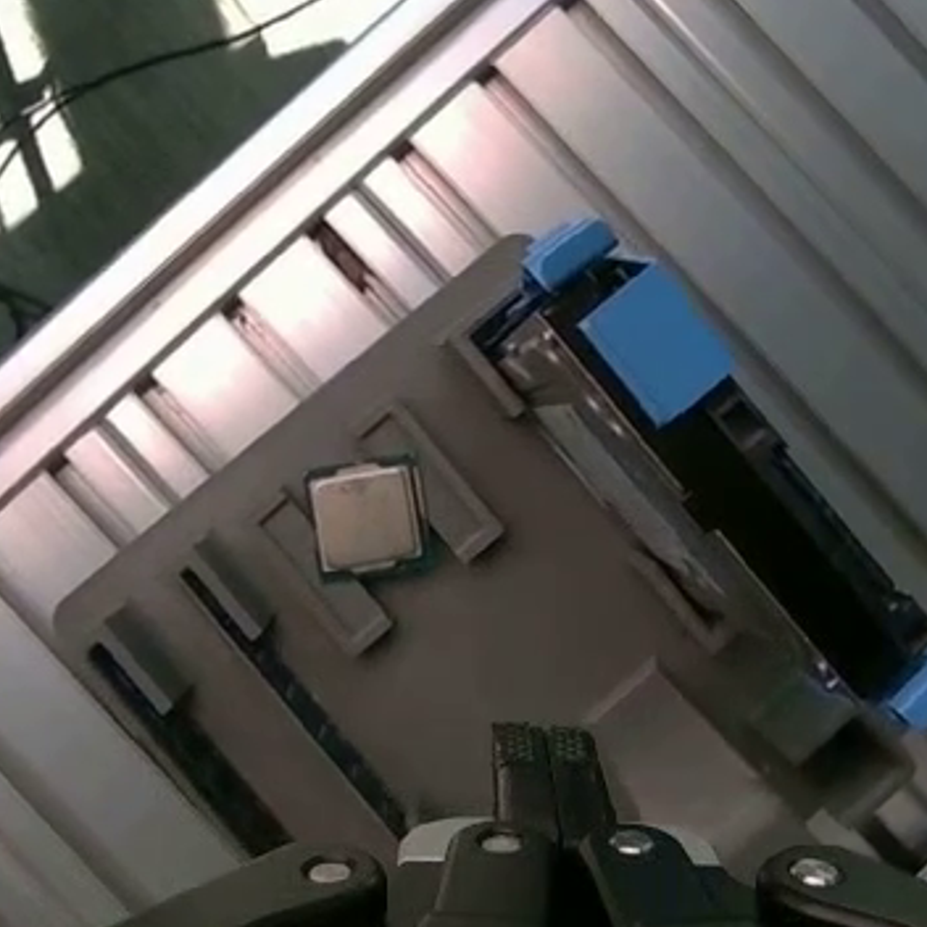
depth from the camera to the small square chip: 13 in
